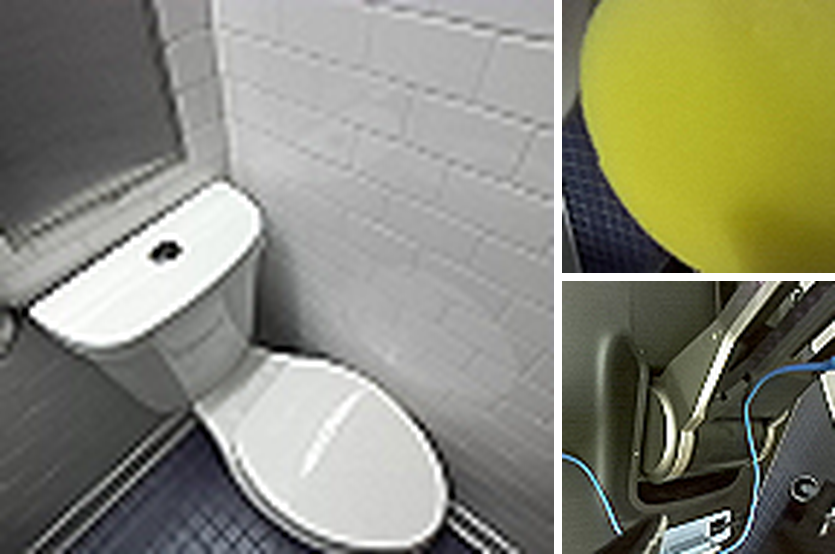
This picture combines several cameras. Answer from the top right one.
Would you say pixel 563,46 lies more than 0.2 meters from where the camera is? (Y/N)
Y.
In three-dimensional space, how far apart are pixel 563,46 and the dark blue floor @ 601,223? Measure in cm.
91.1 centimeters.
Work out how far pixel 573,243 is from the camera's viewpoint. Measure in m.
1.220 meters.
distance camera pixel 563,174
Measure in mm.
1115 millimeters.
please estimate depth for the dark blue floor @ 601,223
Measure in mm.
1082 millimeters.
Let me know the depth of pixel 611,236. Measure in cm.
107.4 centimeters.
